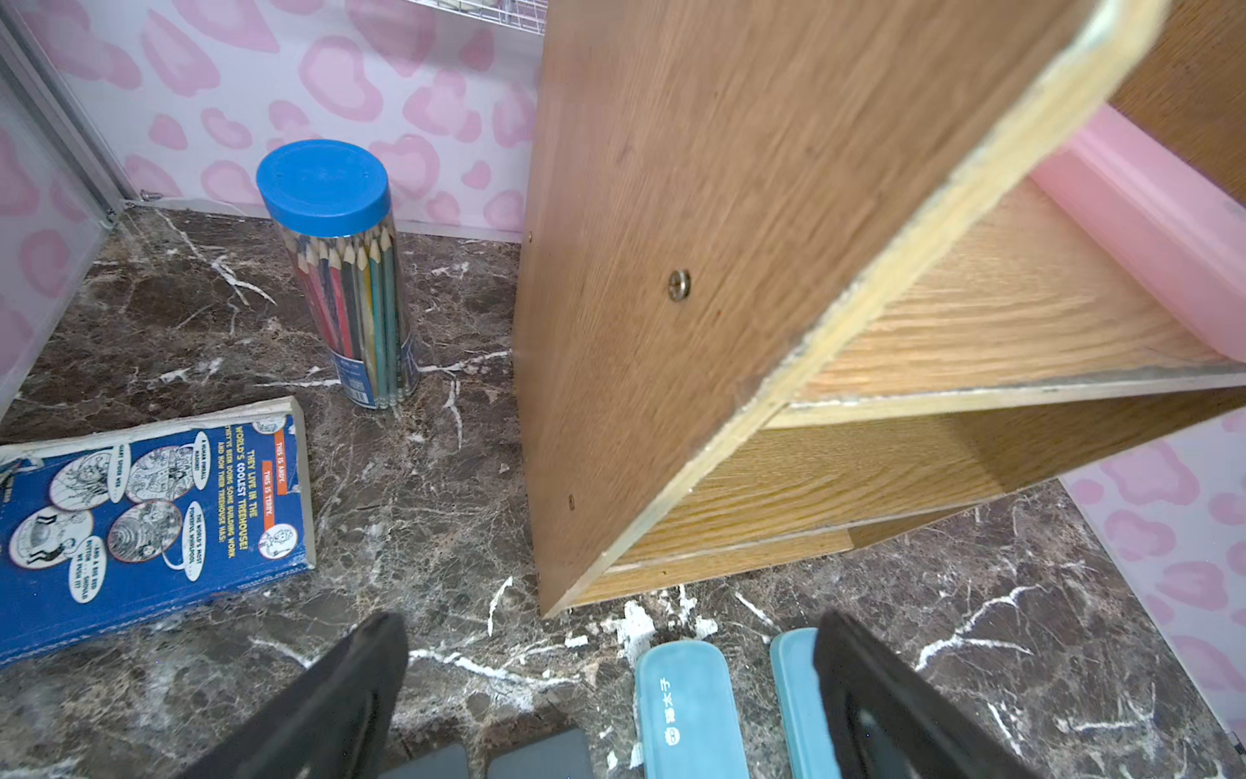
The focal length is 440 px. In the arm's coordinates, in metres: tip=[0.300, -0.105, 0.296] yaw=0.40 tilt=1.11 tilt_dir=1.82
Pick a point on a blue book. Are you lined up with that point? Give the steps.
Blue book: pixel (162, 515)
Going straight down, the gripper lands at: (495, 694)
Offset right in the image ~ -0.241 m
Offset up in the image ~ 0.094 m
Image right, in the arm's axes = (cos(yaw), sin(yaw)) = (cos(0.40), sin(0.40)) = (0.921, 0.389)
Image up, in the arm's axes = (-sin(yaw), cos(yaw)) = (-0.389, 0.921)
Move = offset right * image right + offset up * image up = -0.241 * (0.921, 0.389) + 0.094 * (-0.389, 0.921) = (-0.259, -0.007) m
Goal = tip + move = (0.300, -0.105) + (-0.259, -0.007) = (0.041, -0.112) m
Length of the move = sqrt((-0.259)**2 + (-0.007)**2) = 0.259 m
Lined up (within 0.02 m)? 0.259 >= 0.02, so no
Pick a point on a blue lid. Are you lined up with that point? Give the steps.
Blue lid: pixel (322, 182)
Going straight down, the gripper lands at: (495, 694)
Offset right in the image ~ -0.148 m
Offset up in the image ~ 0.224 m
Image right, in the arm's axes = (cos(yaw), sin(yaw)) = (cos(0.40), sin(0.40)) = (0.921, 0.389)
Image up, in the arm's axes = (-sin(yaw), cos(yaw)) = (-0.389, 0.921)
Move = offset right * image right + offset up * image up = -0.148 * (0.921, 0.389) + 0.224 * (-0.389, 0.921) = (-0.223, 0.149) m
Goal = tip + move = (0.300, -0.105) + (-0.223, 0.149) = (0.077, 0.044) m
Length of the move = sqrt((-0.223)**2 + 0.149**2) = 0.268 m
Lined up (within 0.02 m)? 0.268 >= 0.02, so no
